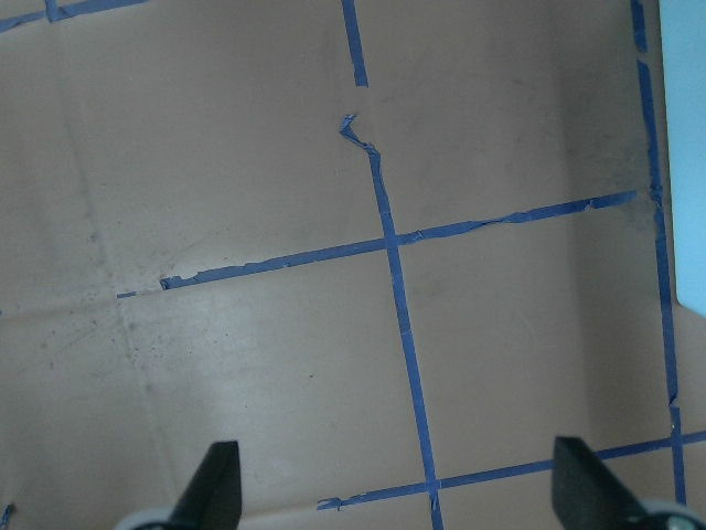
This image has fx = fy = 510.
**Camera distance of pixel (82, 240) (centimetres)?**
45.0 cm.

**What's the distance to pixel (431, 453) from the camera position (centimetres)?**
48.8 cm.

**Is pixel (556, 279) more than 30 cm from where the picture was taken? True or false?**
True.

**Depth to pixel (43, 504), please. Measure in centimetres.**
49.3 cm.

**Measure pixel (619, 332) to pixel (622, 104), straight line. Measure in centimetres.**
20.4 cm.

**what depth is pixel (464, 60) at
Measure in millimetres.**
430 mm.

